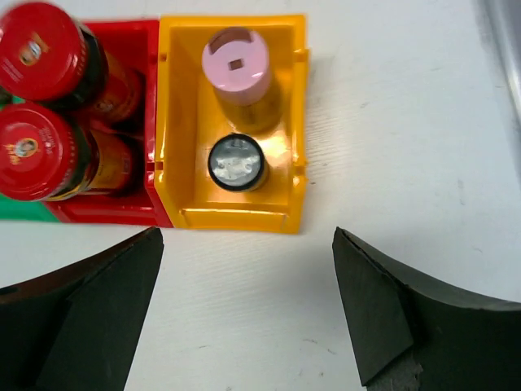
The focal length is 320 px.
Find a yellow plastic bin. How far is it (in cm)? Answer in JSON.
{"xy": [190, 124], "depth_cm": 31.6}
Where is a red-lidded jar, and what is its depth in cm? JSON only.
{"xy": [54, 64], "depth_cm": 20.9}
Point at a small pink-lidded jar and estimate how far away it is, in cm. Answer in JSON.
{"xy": [236, 54], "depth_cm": 21.9}
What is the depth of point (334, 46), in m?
0.322
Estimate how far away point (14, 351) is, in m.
0.061
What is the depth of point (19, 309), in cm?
6.2
